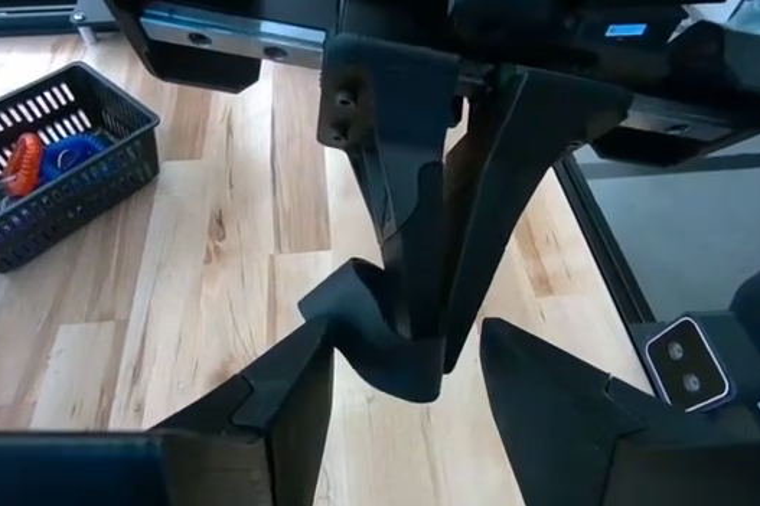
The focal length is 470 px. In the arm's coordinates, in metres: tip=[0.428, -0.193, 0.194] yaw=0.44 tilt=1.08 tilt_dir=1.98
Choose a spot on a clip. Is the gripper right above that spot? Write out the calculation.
Clip: at (391, 339)
Spot straight below the gripper: (408, 344)
Error right in the picture: about -0.003 m
Error up in the picture: about 0.000 m
Picture right, in the arm's axes = (cos(yaw), sin(yaw)) = (cos(0.44), sin(0.44)) = (0.905, 0.426)
Picture up, in the arm's axes = (-sin(yaw), cos(yaw)) = (-0.426, 0.905)
Move = error right * picture right + error up * picture up = -0.003 * (0.905, 0.426) + 0.000 * (-0.426, 0.905) = (-0.003, -0.001) m
Target = tip + move = (0.428, -0.193) + (-0.003, -0.001) = (0.425, -0.194) m
Length of the move = sqrt((-0.003)^2 + (-0.001)^2) = 0.003 m
Lined up (within 0.02 m)? 0.003 < 0.02, so yes
